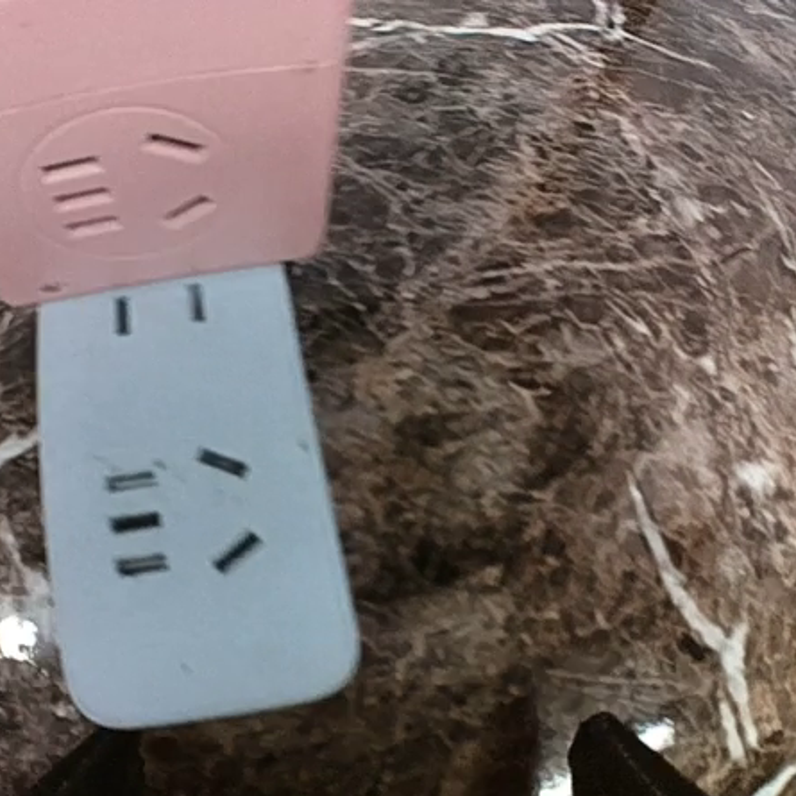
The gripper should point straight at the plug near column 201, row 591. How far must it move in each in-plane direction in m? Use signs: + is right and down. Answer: -0.024, -0.032
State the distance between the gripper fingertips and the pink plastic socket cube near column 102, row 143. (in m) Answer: 0.099
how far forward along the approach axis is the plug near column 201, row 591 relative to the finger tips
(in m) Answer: 0.005
